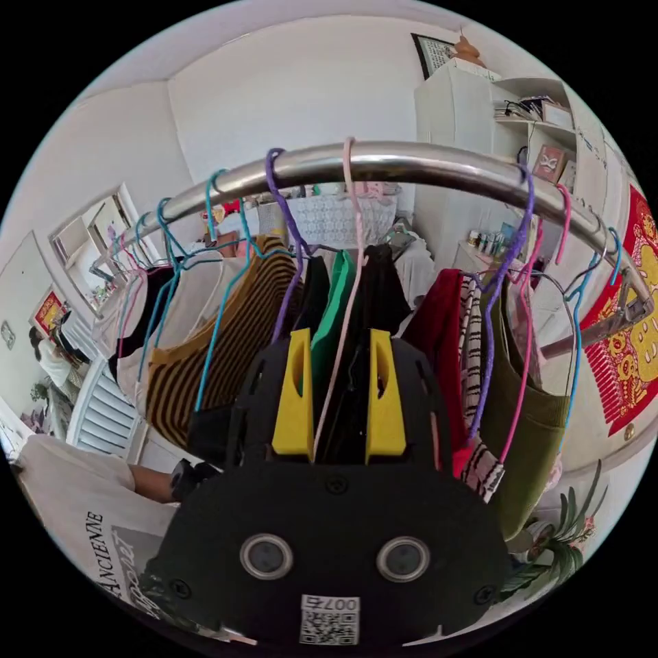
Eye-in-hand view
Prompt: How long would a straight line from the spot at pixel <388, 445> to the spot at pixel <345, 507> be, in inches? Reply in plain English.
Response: Taking depth into account, the spot at pixel <388, 445> and the spot at pixel <345, 507> are 1.1 inches apart.

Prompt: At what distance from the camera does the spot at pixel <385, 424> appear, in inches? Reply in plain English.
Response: Relative to the camera, the spot at pixel <385, 424> sits at a depth of 2.6 inches.

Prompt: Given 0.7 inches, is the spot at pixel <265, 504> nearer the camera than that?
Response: no

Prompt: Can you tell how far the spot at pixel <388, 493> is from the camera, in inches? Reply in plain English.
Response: The distance between the lens and the spot at pixel <388, 493> is 1.6 inches.

